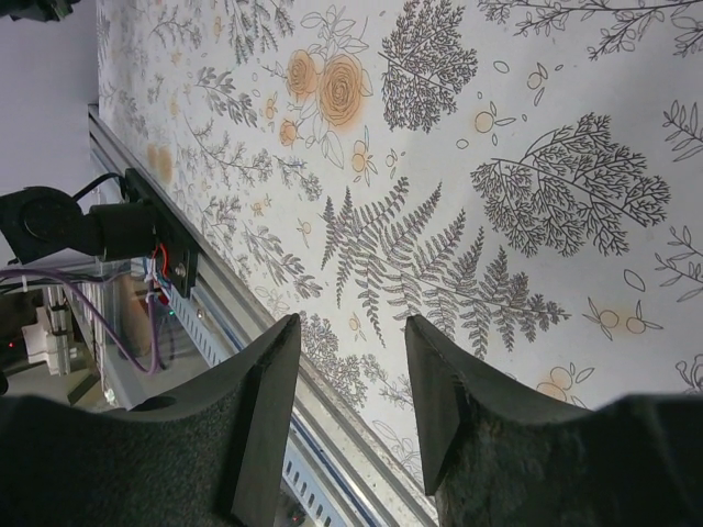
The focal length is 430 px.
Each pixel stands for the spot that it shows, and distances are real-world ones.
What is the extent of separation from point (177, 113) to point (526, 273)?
0.375 meters

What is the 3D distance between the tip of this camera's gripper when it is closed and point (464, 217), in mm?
85

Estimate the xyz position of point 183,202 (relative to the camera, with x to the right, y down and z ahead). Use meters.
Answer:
(-0.177, -0.068, 0.442)

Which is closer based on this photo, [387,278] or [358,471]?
[387,278]

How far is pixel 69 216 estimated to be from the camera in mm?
413

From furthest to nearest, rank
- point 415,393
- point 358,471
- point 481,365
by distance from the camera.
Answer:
point 358,471 > point 415,393 > point 481,365

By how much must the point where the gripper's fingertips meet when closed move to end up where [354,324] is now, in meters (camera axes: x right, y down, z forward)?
(0.000, 0.017, 0.124)

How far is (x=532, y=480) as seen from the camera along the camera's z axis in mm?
51

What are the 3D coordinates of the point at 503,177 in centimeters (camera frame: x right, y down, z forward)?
(6.4, -3.9, 18.5)

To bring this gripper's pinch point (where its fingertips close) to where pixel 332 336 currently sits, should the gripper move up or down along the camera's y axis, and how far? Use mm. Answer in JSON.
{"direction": "down", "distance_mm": 28}

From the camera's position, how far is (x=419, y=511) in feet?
0.844

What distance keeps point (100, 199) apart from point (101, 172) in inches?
1.95

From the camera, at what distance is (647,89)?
0.142 meters

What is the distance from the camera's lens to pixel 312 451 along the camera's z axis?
1.092 ft

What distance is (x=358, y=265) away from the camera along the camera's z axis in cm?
26.1

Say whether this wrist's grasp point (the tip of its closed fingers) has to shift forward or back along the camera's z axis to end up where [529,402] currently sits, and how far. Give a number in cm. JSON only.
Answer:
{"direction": "back", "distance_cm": 7.9}

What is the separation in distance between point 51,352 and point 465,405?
1528 millimetres

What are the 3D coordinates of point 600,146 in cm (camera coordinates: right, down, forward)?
(8.9, -4.5, 15.5)

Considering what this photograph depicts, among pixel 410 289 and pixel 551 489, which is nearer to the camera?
pixel 551 489

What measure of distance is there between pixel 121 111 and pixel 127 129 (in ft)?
0.104

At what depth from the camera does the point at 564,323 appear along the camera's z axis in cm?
17.5

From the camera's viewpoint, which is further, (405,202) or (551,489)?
(405,202)

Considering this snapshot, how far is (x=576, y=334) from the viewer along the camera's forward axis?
17.2cm

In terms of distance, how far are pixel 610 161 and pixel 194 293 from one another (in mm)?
400

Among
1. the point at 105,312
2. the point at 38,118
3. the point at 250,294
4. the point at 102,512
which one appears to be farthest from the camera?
the point at 105,312

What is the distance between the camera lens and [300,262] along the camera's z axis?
1.003ft

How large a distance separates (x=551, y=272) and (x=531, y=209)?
2.8cm
